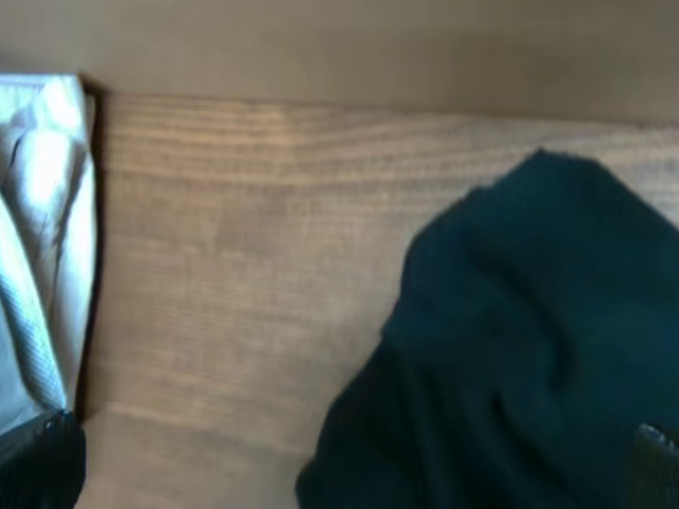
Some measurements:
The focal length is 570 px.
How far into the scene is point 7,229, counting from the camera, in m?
0.263 m

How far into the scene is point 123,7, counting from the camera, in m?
0.228 m

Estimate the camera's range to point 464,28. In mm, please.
196 mm

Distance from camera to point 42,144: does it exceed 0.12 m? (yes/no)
yes

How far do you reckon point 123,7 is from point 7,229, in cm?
11.4 cm

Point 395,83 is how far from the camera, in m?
0.247 m

